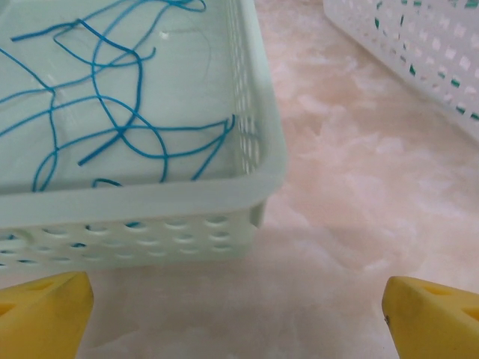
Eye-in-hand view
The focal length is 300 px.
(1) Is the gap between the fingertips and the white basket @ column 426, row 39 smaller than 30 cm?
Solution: yes
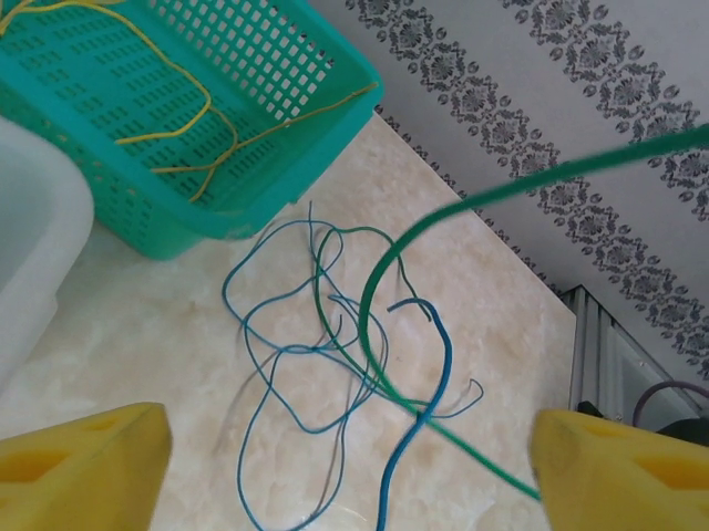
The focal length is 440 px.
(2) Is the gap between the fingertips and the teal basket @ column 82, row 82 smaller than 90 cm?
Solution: yes
